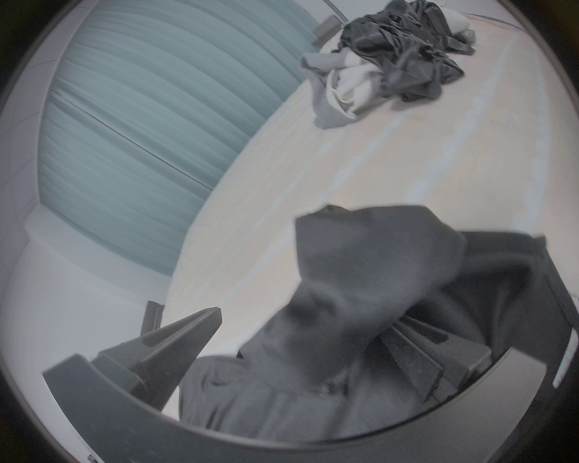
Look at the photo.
whether the surface at x=399, y=124 is farther from the viewer than the surface at x=196, y=140
Reply YES or NO.
NO
depth of the surface at x=420, y=170
No need to be exact.
around 10 centimetres
Work out which of the surface at x=269, y=184 and the surface at x=336, y=230 is closer to the camera.
the surface at x=336, y=230
depth from camera for the surface at x=178, y=279
No need to be exact.
around 65 centimetres
Estimate depth: the surface at x=167, y=177. No need to be exact.
around 116 centimetres
Find the real distance, not the image one, between the surface at x=167, y=177 and the surface at x=269, y=184. No need to be exact.
around 143 centimetres
